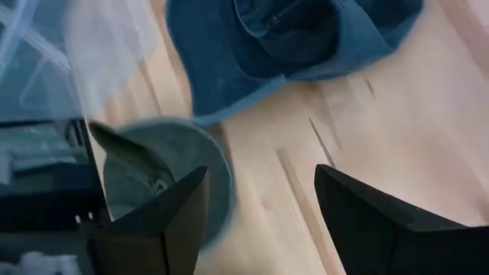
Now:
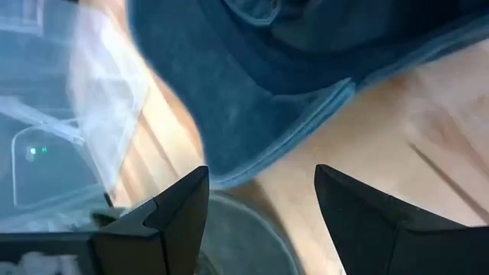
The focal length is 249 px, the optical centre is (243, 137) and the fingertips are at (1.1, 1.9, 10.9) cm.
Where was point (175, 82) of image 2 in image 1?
[185, 53]
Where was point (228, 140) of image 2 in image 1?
[212, 98]
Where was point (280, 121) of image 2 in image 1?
[247, 91]
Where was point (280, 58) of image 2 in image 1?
[259, 54]
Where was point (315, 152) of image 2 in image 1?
[261, 111]
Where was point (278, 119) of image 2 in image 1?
[246, 87]
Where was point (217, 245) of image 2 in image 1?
[183, 160]
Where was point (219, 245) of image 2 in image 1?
[184, 160]
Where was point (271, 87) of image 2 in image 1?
[247, 71]
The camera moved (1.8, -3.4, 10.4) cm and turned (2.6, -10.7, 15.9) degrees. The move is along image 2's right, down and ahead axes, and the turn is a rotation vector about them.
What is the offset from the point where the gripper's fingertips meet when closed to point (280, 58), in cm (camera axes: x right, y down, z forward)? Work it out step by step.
Same point in image 1: (259, 54)
Lens distortion: small
Corrected for the turn = (259, 54) rotated by (-2.6, 10.7, -15.9) degrees = (283, 57)
Parallax in x = 283 - 280 = 3 px, too small to triangulate
Estimated depth ≈ 15.7 cm
Right of the camera = (x - centre x) × depth / focal length = (280 - 243) × 15.7 / 249 = 2.3 cm
Down from the camera = (y - centre y) × depth / focal length = (58 - 137) × 15.7 / 249 = -5.0 cm
From the fingertips = (right, down, depth) - fingertips = (2.3, -5.0, 15.7) - (1.1, 1.9, 10.9) = (1.2, -6.9, 4.8) cm
Between the fingers? no
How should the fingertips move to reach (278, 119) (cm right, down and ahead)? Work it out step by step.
Same point in image 1: (246, 87)
Lens distortion: small
Corrected for the turn = (246, 87) rotated by (-2.6, 10.7, -15.9) degrees = (280, 93)
Parallax in y = 93 - 119 = -26 px
Pixels from centre = 93 - 137 = -44 px
Depth = (focal length × move down - pixels from centre × move ahead) / parallax = (249 × (-3.4) - (-44) × 10.4) / (-26) = (-846.6 - (-457.6)) / (-26) = -389 / (-26) = 15.0 cm
Right of the camera = (x - centre x) × depth / focal length = (278 - 243) × 15.0 / 249 = 2.1 cm
Down from the camera = (y - centre y) × depth / focal length = (119 - 137) × 15.0 / 249 = -1.1 cm
From the fingertips = (right, down, depth) - fingertips = (2.1, -1.1, 15.0) - (1.1, 1.9, 10.9) = (1.0, -3.0, 4.1) cm
Between the fingers? no
